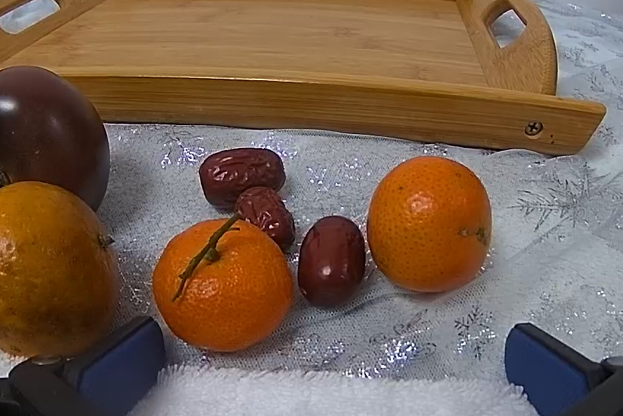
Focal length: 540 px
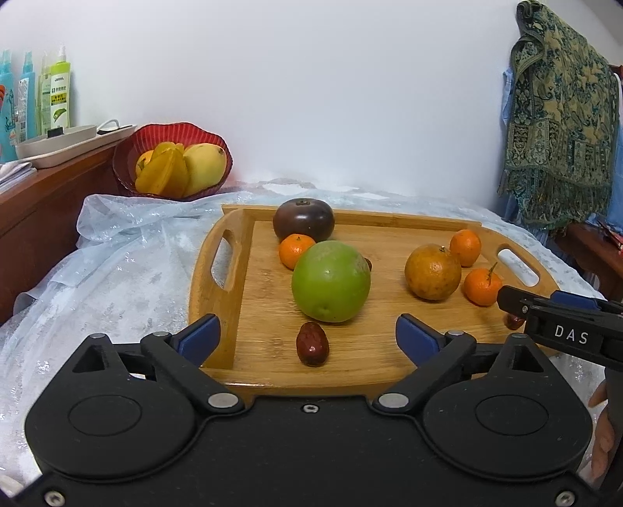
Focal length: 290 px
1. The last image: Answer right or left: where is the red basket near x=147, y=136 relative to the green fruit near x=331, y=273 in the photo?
left
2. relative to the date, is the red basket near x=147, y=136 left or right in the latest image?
left
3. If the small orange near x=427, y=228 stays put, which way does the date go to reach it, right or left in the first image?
right
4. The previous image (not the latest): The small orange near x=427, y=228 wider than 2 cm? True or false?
true
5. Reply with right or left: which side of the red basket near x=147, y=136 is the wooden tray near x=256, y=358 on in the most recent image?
right
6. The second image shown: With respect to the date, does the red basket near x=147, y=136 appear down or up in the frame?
up
